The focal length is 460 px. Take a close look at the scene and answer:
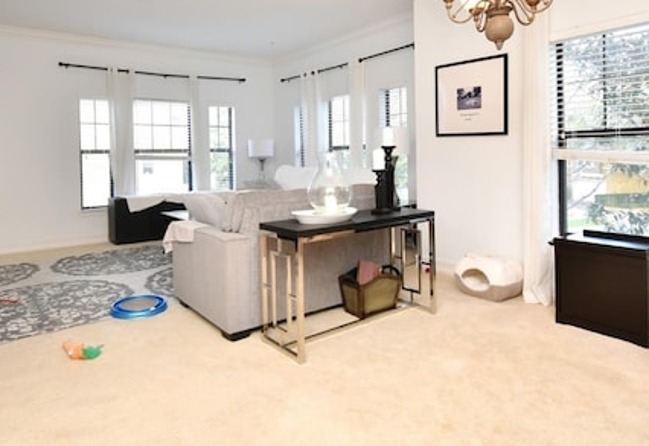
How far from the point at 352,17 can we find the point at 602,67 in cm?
278

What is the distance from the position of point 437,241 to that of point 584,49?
200 centimetres

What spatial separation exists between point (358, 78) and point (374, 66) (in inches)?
9.4

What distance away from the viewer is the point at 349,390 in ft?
7.48

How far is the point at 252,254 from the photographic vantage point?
2886mm

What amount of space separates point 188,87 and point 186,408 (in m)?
5.40

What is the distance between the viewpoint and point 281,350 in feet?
8.92

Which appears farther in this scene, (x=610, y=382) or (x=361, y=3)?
(x=361, y=3)

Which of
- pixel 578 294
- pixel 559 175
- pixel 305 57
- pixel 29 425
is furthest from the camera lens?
pixel 305 57

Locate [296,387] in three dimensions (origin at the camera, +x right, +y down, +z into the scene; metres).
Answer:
(-0.14, 0.78, 2.31)

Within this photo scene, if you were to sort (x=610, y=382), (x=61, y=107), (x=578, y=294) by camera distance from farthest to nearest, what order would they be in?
1. (x=61, y=107)
2. (x=578, y=294)
3. (x=610, y=382)

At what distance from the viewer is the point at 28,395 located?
2.24 meters

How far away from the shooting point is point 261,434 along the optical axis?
1934 millimetres

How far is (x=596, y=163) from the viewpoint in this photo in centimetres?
342

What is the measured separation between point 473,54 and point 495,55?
0.22 meters

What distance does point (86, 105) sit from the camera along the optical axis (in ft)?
19.0

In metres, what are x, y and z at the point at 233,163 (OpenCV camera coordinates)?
(-1.45, -0.96, 7.20)

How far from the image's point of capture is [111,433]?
6.36ft

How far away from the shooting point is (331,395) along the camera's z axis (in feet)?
7.35

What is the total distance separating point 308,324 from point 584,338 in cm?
166

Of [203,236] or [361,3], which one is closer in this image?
[203,236]

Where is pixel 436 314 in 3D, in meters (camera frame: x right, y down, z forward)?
(0.77, 0.62, 3.33)
